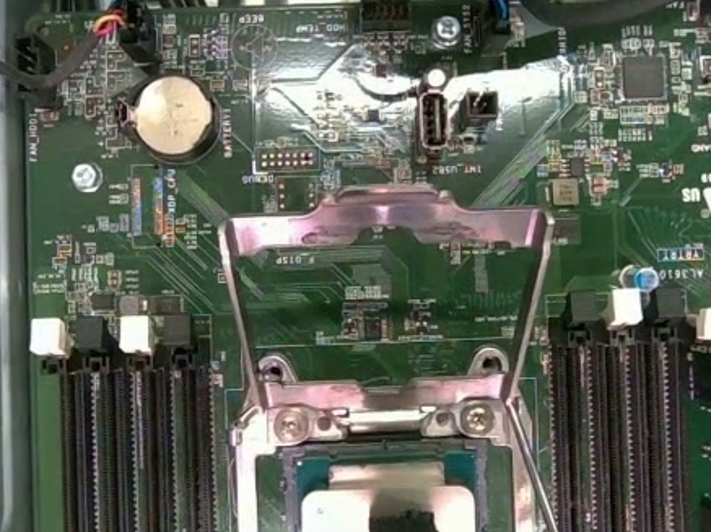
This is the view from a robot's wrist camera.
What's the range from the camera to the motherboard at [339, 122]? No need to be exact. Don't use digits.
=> seventeen centimetres
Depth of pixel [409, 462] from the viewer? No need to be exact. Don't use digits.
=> sixteen centimetres
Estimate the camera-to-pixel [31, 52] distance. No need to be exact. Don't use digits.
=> sixteen centimetres
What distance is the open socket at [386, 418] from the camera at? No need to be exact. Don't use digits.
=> sixteen centimetres
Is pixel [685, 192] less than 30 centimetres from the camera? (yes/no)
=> yes
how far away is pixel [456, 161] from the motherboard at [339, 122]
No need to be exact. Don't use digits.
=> three centimetres
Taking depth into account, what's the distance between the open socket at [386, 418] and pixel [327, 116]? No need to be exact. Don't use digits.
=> eight centimetres
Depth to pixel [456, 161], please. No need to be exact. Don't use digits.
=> seventeen centimetres
